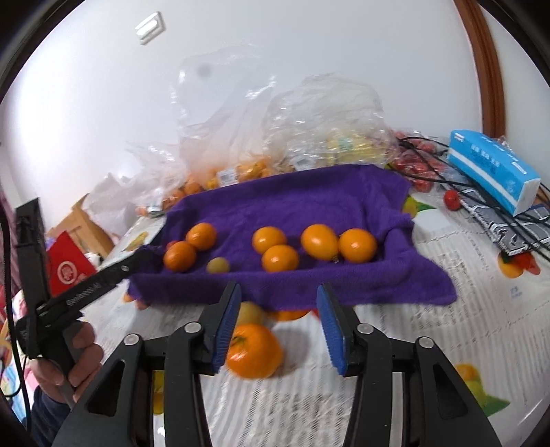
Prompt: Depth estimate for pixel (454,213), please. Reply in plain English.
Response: Its depth is about 202 millimetres.

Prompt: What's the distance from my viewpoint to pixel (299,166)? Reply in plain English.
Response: It's 343 millimetres away.

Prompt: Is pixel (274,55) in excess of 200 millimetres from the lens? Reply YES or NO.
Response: YES.

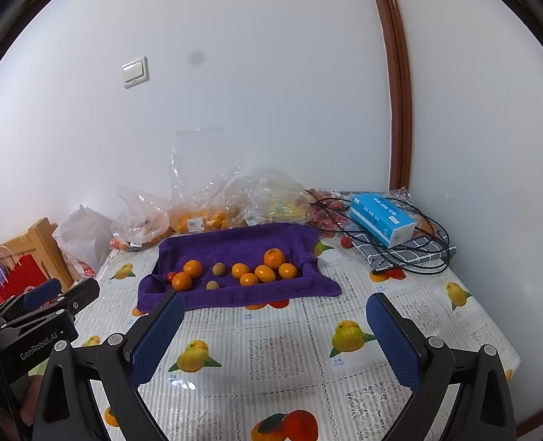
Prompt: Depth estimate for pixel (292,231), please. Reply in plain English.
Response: Its depth is about 527 millimetres.

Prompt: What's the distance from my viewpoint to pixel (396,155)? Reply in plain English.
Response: It's 636 millimetres away.

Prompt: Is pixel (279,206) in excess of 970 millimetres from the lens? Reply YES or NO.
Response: NO.

